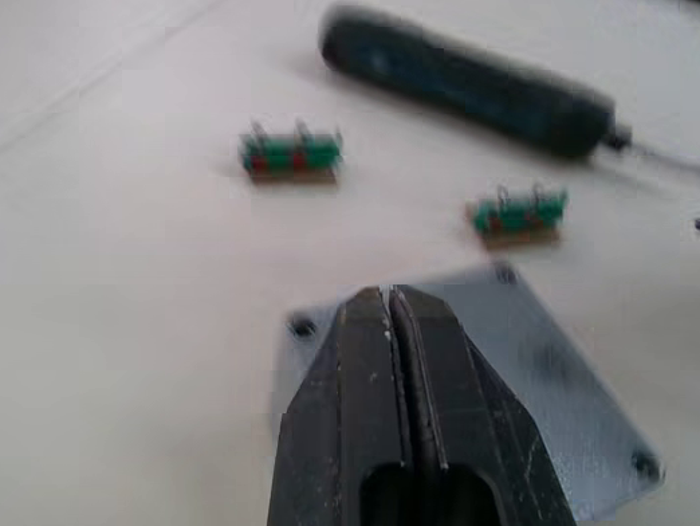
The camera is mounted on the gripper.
the spot at pixel (360,358) to the spot at pixel (419,471) straight line (inches): 0.6
the spot at pixel (382,305) vs the spot at pixel (400,423) depth delta (inches): 0.8
the spot at pixel (419,471) depth value (inches): 2.4
